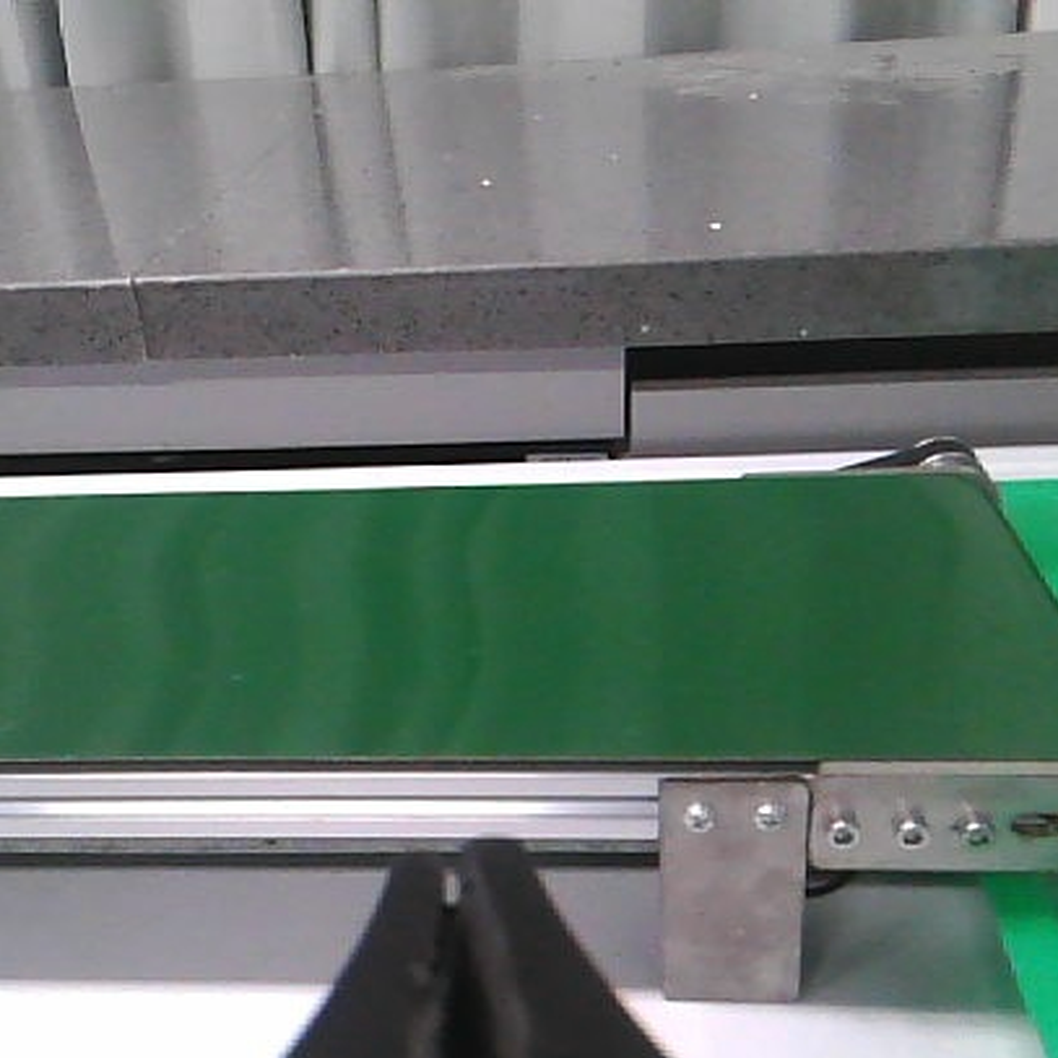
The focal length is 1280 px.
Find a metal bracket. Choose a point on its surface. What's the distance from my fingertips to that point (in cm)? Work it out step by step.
Where the fingertips would meet: pixel (479, 945), depth ≈ 11.7 cm
Metal bracket: pixel (729, 833), depth ≈ 29.9 cm
Forward = object depth − fingertip depth = 29.9 − 11.7 = 18.2 cm
Right of the fingertips ≈ 6.3 cm
Down from the fingertips ≈ 2.4 cm
Total distance = √(forward² + right² + down²) = √(18.2² + 6.3² + 2.4²) = 19.4 cm
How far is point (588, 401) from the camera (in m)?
0.607
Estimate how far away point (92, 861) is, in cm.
39.3
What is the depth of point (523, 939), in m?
0.093
